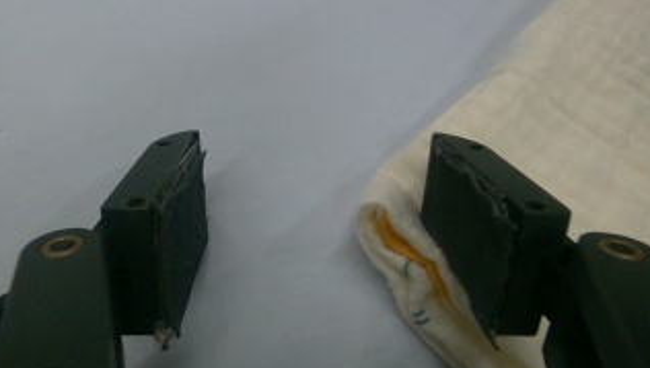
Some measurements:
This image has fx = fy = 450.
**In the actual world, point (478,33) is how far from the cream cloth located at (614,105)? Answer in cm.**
4.4

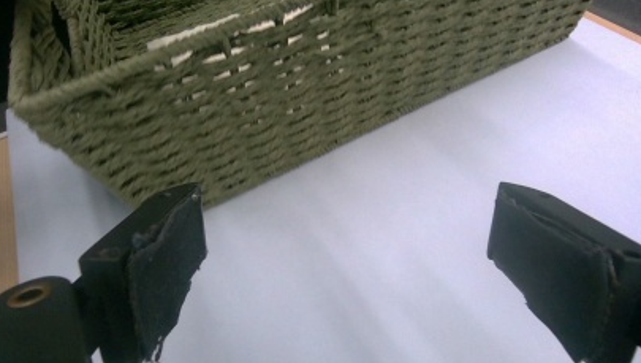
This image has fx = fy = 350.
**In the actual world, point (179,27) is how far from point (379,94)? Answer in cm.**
24.5

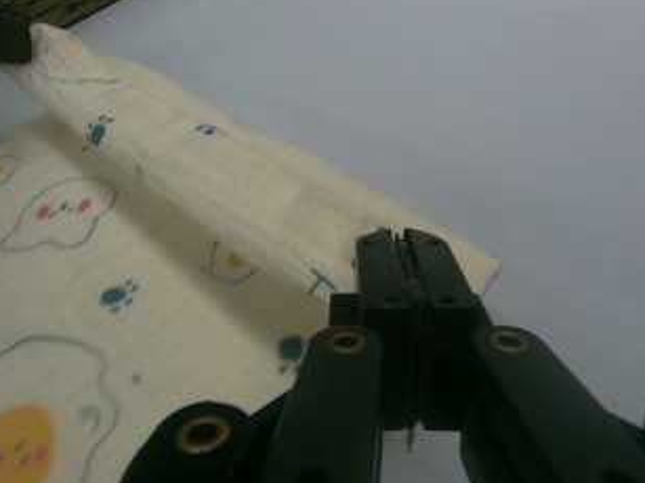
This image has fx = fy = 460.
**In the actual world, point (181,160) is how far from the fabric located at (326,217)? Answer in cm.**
6.7

